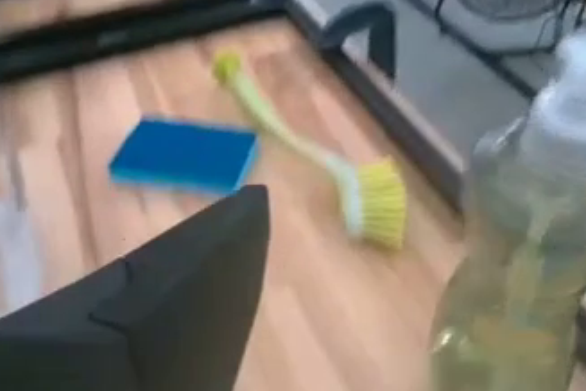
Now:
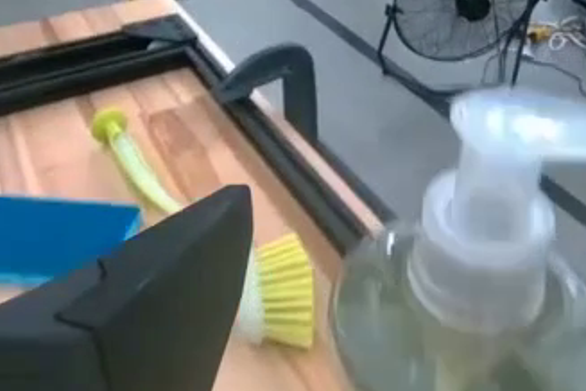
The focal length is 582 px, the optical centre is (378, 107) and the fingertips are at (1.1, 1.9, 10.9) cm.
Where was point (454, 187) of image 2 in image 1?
[554, 93]
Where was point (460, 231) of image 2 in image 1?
[557, 117]
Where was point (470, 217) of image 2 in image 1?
[564, 109]
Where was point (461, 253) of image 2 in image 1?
[556, 129]
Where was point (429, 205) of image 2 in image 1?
[536, 105]
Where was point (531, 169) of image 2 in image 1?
out of view
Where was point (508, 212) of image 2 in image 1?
out of view
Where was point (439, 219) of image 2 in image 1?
[543, 111]
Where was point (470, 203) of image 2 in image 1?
[565, 102]
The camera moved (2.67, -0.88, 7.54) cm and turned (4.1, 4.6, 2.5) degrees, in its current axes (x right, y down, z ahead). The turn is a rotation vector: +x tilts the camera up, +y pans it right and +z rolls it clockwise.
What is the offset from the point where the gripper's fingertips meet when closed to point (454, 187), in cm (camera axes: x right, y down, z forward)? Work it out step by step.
In image 1: (554, 93)
Lens distortion: small
With the camera's turn undone = (554, 93) rotated by (-4.1, -4.6, -2.5) degrees = (504, 128)
Shift in y = 128 - 187 = -59 px
Pixels from centre = 128 - 107 = 21 px
Depth = (focal length * move down - pixels from centre * move ahead) / shift = (582 * (-0.88) - 21 * 7.54) / (-59) = (-512.16 - 158.34) / (-59) = -670.5 / (-59) = 11.4 cm
Right of the camera = (x - centre x) * depth / focal length = (454 - 378) * 11.4 / 582 = 1.5 cm
Down from the camera = (y - centre y) * depth / focal length = (187 - 107) * 11.4 / 582 = 1.6 cm
From the fingertips = (right, down, depth) - fingertips = (1.5, 1.6, 11.4) - (1.1, 1.9, 10.9) = (0.4, -0.3, 0.5) cm
Between the fingers? maybe
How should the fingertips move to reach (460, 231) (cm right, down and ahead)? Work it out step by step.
In image 1: (557, 117)
Lens distortion: small
With the camera's turn undone = (557, 117) rotated by (-4.1, -4.6, -2.5) degrees = (509, 151)
Shift in y = 151 - 231 = -80 px
Pixels from centre = 151 - 107 = 44 px
Depth = (focal length * move down - pixels from centre * move ahead) / shift = (582 * (-0.88) - 44 * 7.54) / (-80) = (-512.16 - 331.76) / (-80) = -843.92 / (-80) = 10.5 cm
Right of the camera = (x - centre x) * depth / focal length = (460 - 378) * 10.5 / 582 = 1.5 cm
Down from the camera = (y - centre y) * depth / focal length = (231 - 107) * 10.5 / 582 = 2.2 cm
From the fingertips = (right, down, depth) - fingertips = (1.5, 2.2, 10.5) - (1.1, 1.9, 10.9) = (0.4, 0.3, -0.4) cm
Between the fingers? yes
